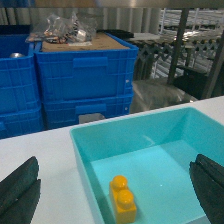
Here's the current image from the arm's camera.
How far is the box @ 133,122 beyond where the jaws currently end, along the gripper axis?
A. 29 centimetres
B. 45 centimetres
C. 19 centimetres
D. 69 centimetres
A

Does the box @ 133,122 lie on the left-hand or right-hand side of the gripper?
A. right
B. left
A

